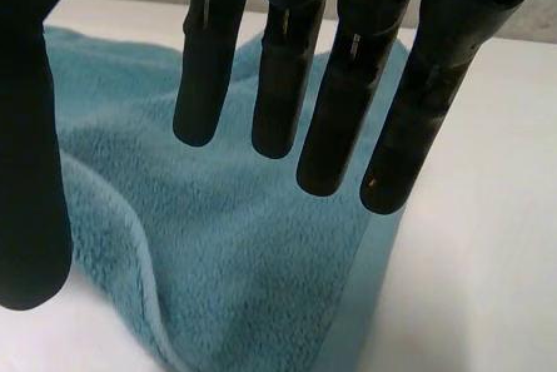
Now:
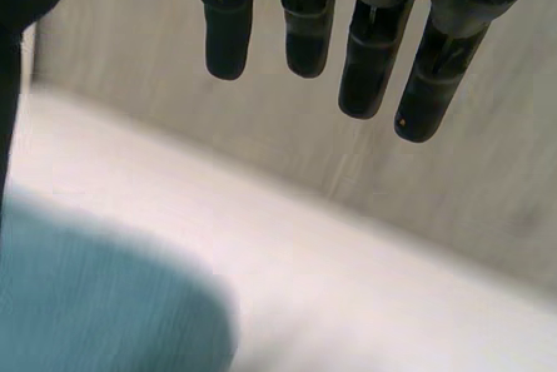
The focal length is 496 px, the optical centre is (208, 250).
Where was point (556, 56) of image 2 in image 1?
out of view
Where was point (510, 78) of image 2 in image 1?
out of view
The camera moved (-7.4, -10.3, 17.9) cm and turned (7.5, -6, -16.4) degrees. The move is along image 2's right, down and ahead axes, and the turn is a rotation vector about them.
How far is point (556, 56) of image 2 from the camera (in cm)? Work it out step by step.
Same point in image 1: out of view, so can't triangulate
Depth: about 46.9 cm
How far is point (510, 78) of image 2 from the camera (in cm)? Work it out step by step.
Same point in image 1: out of view, so can't triangulate
Depth: about 49.7 cm
